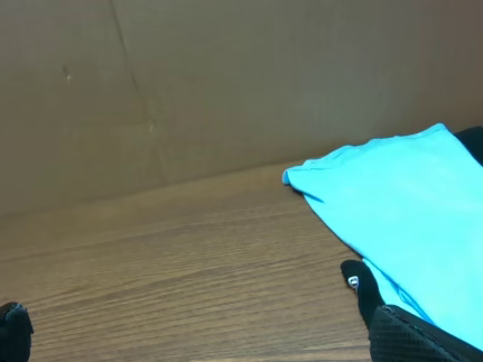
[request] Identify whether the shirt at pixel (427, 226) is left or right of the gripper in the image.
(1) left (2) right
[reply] 2
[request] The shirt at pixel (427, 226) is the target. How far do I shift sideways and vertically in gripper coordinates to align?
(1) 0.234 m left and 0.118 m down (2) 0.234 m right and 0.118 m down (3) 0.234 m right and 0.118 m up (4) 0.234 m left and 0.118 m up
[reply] 2
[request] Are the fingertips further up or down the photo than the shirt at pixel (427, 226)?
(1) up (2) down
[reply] 2
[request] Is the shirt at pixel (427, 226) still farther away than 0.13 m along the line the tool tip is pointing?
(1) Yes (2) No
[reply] 1
